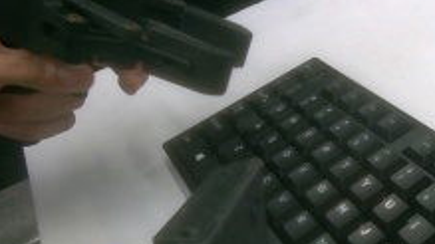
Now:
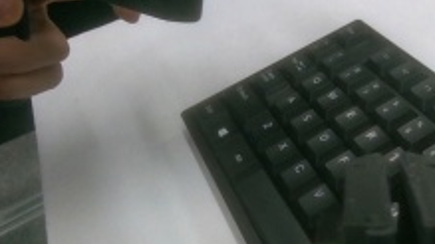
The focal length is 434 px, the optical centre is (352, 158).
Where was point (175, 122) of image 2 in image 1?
[158, 152]
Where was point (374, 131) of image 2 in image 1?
[328, 146]
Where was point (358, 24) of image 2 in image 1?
[314, 61]
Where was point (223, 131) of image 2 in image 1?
[200, 156]
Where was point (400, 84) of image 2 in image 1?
[349, 107]
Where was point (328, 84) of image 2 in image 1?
[290, 111]
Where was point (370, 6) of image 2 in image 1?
[324, 46]
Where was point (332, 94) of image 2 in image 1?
[293, 118]
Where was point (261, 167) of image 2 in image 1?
hidden
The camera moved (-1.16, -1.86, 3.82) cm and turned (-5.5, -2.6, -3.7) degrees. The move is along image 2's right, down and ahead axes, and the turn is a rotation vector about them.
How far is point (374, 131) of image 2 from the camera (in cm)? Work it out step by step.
In image 1: (328, 146)
Lens distortion: small
Without the rotation = (328, 146) rotated by (5.5, 2.6, 3.7) degrees = (350, 103)
Parallax in y = 103 - 131 = -28 px
Pixels from centre = 103 - 158 = -55 px
Depth = (focal length × move down - pixels from centre × move ahead) / parallax = (434 × (-1.86) - (-55) × 3.82) / (-28) = (-807.24 - (-210.1)) / (-28) = -597.14 / (-28) = 21.3 cm
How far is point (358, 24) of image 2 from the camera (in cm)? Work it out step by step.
In image 1: (314, 61)
Lens distortion: small
Without the rotation = (314, 61) rotated by (5.5, 2.6, 3.7) degrees = (341, 15)
Parallax in x = 341 - 358 = -17 px
Pixels from centre = 341 - 352 = -11 px
Depth = (focal length × move right - pixels from centre × move ahead) / parallax = (434 × (-1.16) - (-11) × 3.82) / (-17) = (-503.44 - (-42.02)) / (-17) = -461.42 / (-17) = 27.1 cm
